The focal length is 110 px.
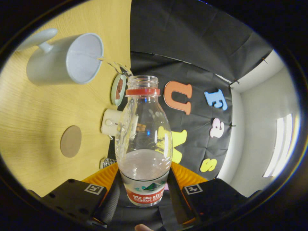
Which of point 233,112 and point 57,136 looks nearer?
point 57,136

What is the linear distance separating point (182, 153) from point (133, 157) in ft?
3.01

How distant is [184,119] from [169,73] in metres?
0.53

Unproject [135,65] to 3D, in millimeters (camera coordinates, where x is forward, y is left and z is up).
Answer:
(874, 158, 535)

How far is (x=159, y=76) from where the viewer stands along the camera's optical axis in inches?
36.01

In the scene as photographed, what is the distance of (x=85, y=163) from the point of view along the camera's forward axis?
1.121 feet

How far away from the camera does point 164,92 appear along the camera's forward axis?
2.951 ft

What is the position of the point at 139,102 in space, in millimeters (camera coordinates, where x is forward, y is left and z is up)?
(94, 13, 13)

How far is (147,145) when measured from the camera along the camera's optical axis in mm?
88

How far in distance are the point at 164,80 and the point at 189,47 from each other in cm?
52.0

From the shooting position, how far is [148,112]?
9.3 cm

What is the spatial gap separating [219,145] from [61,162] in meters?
1.39

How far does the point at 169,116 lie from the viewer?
0.88m

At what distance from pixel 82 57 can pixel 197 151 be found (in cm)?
111.1

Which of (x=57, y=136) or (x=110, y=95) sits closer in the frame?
(x=57, y=136)

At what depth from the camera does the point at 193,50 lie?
0.84m

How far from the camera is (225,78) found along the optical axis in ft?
3.77

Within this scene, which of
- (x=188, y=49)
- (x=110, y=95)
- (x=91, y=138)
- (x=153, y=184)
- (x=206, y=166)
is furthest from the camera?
(x=206, y=166)

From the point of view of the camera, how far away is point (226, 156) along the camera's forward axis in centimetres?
112.1

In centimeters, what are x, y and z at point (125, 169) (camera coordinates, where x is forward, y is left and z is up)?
(9.0, 2.8, -6.3)

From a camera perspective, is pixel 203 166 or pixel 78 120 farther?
pixel 203 166

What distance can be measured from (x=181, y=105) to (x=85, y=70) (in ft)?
2.99

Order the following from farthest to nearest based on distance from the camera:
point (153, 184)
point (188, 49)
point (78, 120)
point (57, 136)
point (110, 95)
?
point (188, 49) → point (110, 95) → point (78, 120) → point (57, 136) → point (153, 184)
